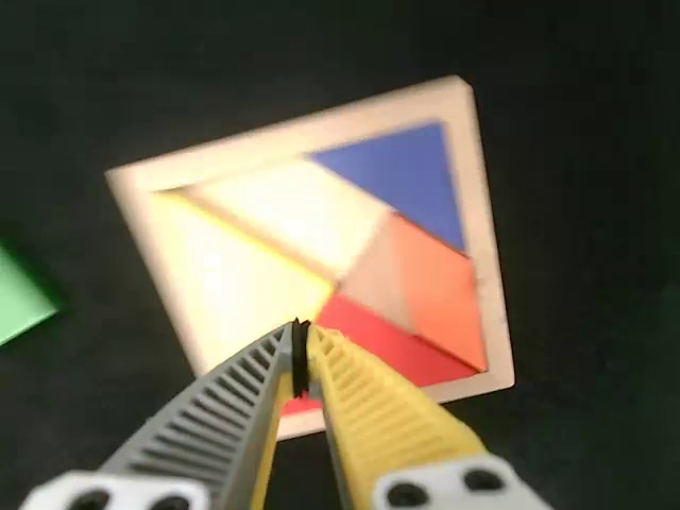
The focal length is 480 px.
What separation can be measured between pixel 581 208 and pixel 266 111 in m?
0.12

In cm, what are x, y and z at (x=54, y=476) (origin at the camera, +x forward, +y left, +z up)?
(21.3, 12.1, -10.0)

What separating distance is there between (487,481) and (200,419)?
0.05 metres

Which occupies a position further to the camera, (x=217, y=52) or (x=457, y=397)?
(x=457, y=397)

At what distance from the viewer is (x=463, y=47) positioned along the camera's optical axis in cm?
15.5

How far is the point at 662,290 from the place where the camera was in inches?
7.41

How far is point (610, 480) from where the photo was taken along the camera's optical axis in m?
0.22

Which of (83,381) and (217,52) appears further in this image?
(83,381)

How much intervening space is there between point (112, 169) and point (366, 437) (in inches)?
5.12

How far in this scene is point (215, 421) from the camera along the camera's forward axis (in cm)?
8.8

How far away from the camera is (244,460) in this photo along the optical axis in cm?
8.2

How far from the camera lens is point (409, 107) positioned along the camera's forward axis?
0.16m

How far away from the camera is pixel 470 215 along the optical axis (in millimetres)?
174

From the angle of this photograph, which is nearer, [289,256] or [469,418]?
[289,256]

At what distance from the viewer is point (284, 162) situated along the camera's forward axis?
166 millimetres

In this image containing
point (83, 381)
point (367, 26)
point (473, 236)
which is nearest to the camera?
point (367, 26)

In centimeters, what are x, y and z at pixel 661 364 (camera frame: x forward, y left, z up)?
(20.0, -13.8, -4.8)

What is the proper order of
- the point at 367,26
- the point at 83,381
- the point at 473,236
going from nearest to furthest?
the point at 367,26
the point at 473,236
the point at 83,381

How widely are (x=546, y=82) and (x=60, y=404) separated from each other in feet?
0.73

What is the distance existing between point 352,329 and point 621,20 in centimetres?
13.8

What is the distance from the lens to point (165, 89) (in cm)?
15.9

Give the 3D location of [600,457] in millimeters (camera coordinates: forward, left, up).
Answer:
(216, -121, -93)
